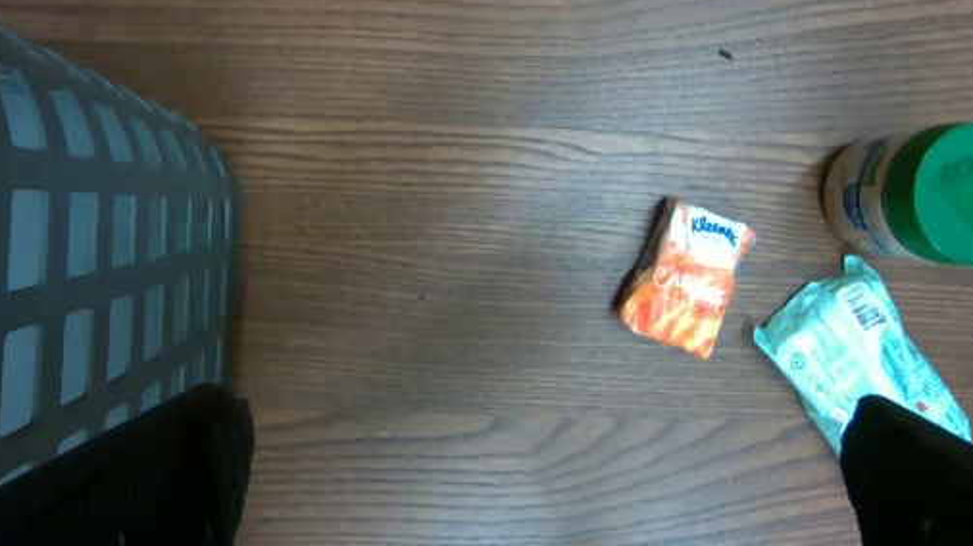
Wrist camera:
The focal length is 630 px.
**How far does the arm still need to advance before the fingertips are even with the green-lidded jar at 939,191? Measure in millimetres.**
180

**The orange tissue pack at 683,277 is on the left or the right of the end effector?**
right

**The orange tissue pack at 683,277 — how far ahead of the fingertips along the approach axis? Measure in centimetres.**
20.4

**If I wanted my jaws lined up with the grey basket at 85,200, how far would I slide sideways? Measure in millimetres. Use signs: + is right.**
-142

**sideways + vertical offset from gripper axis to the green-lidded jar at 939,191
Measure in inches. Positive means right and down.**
(7.0, 1.8)

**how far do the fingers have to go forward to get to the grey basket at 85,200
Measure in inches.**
4.0

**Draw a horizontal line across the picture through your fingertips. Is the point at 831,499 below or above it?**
below

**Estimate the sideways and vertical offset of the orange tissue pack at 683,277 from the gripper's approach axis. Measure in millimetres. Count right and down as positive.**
(74, 106)

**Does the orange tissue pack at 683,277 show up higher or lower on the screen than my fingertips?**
higher

